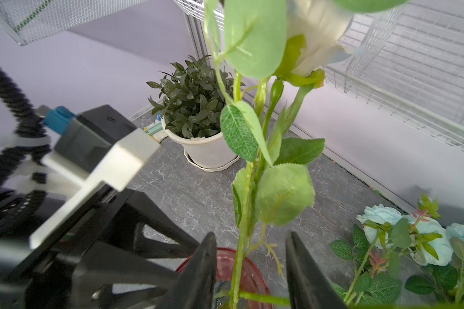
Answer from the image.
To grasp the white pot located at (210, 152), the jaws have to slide left.
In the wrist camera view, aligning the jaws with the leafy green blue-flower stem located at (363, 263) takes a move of 0.194 m to the right and 0.231 m down.
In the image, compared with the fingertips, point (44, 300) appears lower.
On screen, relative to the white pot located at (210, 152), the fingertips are lower.
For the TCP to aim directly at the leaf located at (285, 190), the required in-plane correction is 0.022 m to the right and 0.012 m up.
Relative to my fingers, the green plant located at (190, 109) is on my left.
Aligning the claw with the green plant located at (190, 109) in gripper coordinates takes 0.119 m to the left and 0.026 m down.
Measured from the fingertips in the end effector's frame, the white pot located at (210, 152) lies 0.082 m to the left, 0.106 m down and 0.269 m forward.
